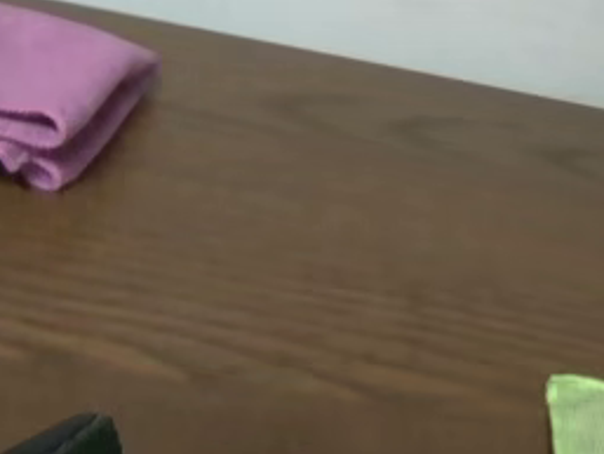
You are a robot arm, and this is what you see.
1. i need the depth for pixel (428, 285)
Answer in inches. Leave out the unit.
15
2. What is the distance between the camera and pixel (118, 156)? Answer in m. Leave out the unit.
0.45
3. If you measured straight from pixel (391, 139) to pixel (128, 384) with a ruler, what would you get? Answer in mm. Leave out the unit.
257
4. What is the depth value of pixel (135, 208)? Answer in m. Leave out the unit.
0.42
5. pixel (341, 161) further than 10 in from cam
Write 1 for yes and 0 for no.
1
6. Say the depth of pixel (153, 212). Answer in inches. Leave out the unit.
16
